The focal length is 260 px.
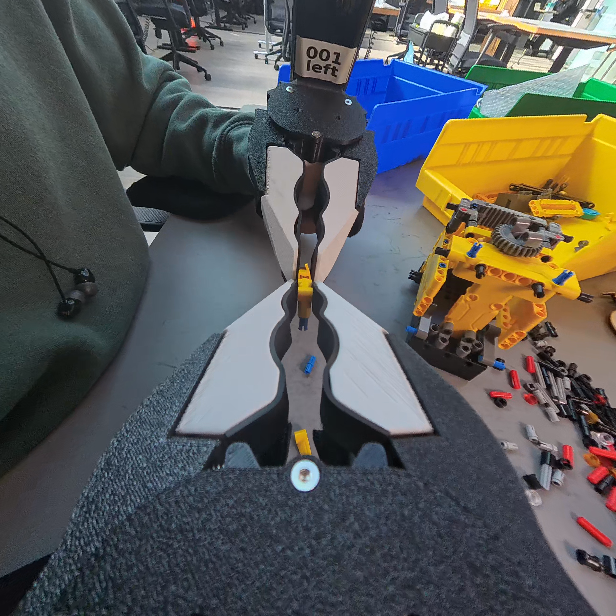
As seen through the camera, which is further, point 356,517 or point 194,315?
point 194,315

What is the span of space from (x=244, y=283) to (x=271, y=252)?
2.13 inches

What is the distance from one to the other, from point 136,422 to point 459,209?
0.751ft

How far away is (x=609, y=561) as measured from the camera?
0.146m

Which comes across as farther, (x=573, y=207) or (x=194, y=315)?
(x=573, y=207)

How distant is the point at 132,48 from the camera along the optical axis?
0.257 m

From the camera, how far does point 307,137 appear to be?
0.181 meters

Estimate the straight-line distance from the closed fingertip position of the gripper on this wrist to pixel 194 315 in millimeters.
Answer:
131

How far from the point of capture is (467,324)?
194 millimetres

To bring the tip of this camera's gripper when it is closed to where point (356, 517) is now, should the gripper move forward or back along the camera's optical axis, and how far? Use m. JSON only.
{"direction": "back", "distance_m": 0.107}

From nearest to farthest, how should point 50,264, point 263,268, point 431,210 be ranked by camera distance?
point 50,264 → point 263,268 → point 431,210

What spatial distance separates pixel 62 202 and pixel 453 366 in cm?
31.3

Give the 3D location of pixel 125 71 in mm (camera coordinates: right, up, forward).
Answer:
(-181, 234, 256)

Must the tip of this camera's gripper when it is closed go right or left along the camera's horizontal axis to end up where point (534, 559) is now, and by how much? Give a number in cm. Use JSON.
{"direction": "right", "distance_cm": 3.9}

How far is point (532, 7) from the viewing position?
389.6cm

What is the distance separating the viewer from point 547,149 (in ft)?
1.262

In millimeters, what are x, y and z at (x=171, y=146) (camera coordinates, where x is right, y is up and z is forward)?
(-153, 181, 290)

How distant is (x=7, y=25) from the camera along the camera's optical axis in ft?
0.521

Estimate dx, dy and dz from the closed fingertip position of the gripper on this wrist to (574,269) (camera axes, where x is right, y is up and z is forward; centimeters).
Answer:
(25.8, 2.3, 9.8)

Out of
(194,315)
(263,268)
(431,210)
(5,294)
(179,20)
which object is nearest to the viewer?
(5,294)

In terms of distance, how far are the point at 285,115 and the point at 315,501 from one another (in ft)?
0.710

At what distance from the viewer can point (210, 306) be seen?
0.788ft

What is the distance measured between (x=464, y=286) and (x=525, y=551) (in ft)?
0.707

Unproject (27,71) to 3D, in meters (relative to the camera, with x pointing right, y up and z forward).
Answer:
(-0.181, 0.153, 0.167)

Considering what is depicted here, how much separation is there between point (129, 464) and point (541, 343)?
0.311 meters

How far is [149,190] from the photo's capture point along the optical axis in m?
0.330
